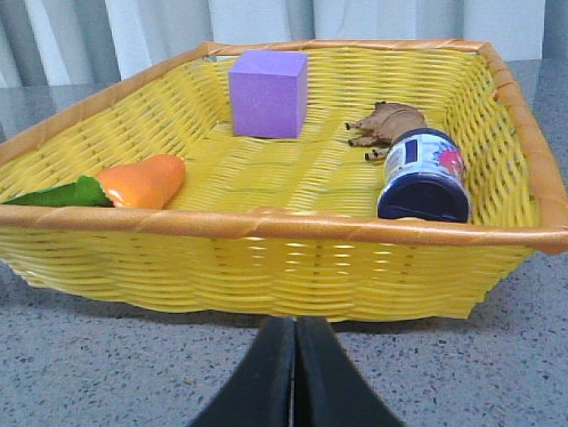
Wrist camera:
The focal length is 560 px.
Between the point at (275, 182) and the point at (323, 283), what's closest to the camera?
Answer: the point at (323, 283)
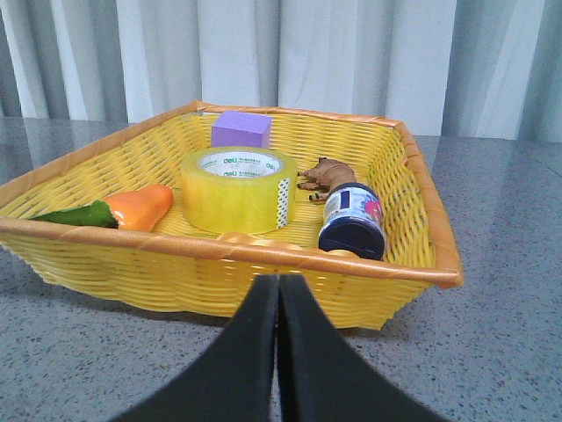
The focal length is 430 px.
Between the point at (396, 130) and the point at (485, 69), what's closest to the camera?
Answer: the point at (396, 130)
